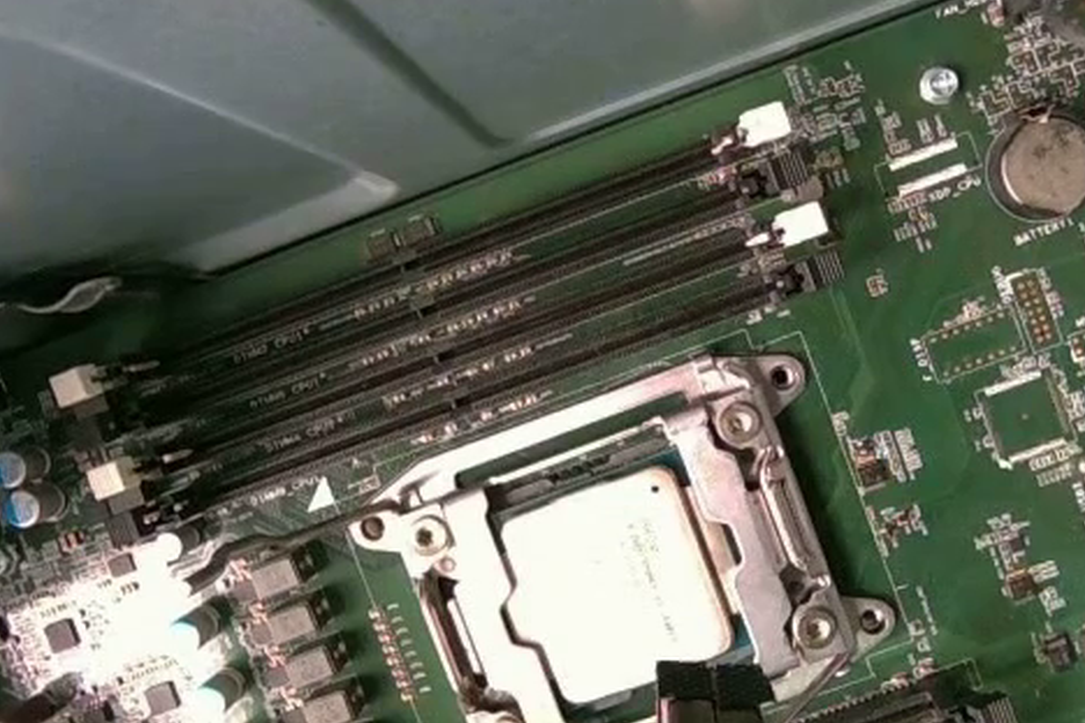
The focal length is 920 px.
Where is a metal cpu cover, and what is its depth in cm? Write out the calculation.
Pixel: (566, 589)
Edge pixels: (438, 639), (803, 505)
Apparent size = √((803 - 438)² + (639 - 505)²) = 389 px
Real size ≈ 8.2 cm
Depth = focal length × real size / apparent size = 920 × 8.2 / 389 = 19.4 cm
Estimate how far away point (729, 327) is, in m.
0.19
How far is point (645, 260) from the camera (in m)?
0.19
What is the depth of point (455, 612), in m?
0.19
